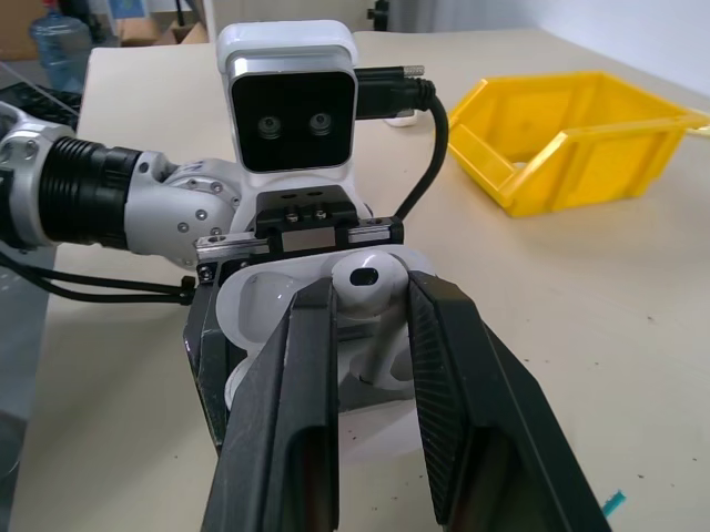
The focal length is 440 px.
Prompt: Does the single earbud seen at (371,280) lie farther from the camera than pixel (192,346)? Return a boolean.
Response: false

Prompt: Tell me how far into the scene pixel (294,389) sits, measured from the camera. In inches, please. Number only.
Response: 2.5

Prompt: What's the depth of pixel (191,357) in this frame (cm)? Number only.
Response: 12.2

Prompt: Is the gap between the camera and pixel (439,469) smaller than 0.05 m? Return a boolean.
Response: false

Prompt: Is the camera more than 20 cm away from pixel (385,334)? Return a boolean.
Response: false

